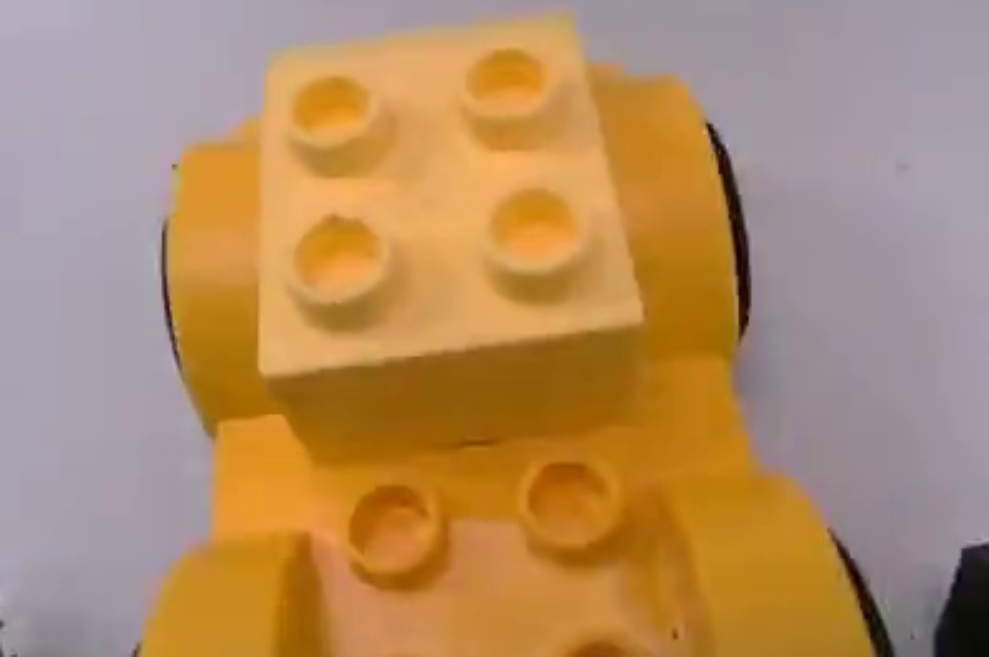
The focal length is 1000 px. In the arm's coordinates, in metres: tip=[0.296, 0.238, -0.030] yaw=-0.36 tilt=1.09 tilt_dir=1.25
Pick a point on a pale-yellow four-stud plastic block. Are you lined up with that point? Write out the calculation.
Pale-yellow four-stud plastic block: pixel (443, 183)
Going straight down, the gripper lands at: (475, 610)
Gap right in the picture ≈ -0.001 m
Gap up in the picture ≈ 0.031 m
Picture right, in the arm's axes = (cos(yaw), sin(yaw)) = (cos(-0.36), sin(-0.36)) = (0.936, -0.352)
Picture up, in the arm's axes = (-sin(yaw), cos(yaw)) = (0.352, 0.936)
Move = gap right * picture right + gap up * picture up = -0.001 * (0.936, -0.352) + 0.031 * (0.352, 0.936) = (0.010, 0.029) m
New position = tip + move = (0.296, 0.238) + (0.010, 0.029) = (0.306, 0.267) m
Distance to move = sqrt(0.010^2 + 0.029^2) = 0.031 m
Lined up (within 0.02 m)? 0.031 >= 0.02, so no
